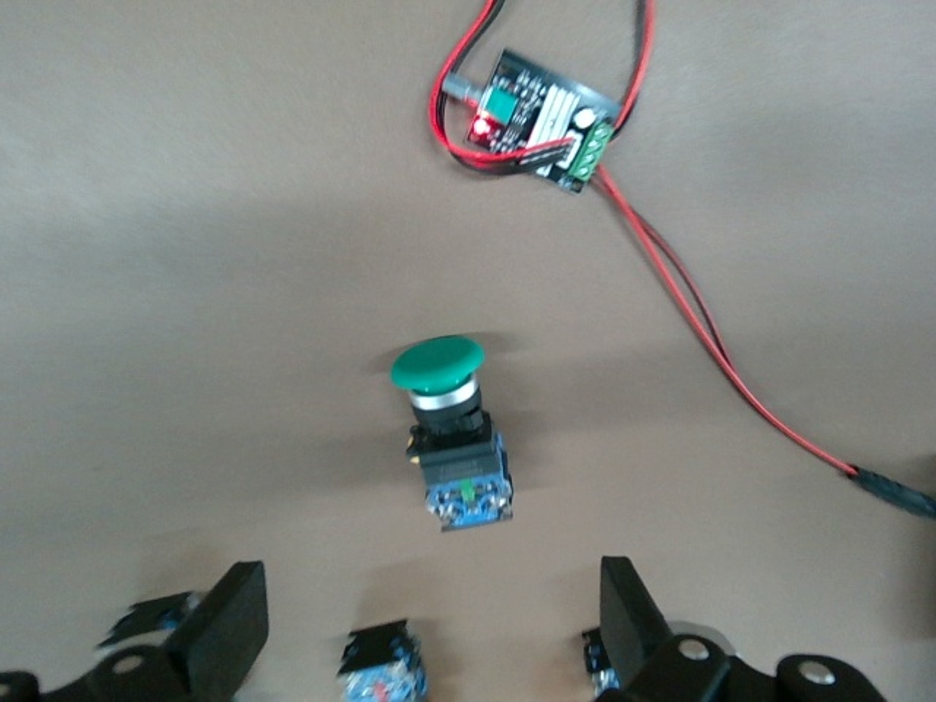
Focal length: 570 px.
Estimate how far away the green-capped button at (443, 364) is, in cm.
22.6
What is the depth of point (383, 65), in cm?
21.1
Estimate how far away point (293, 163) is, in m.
0.222
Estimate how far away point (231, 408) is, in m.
0.257
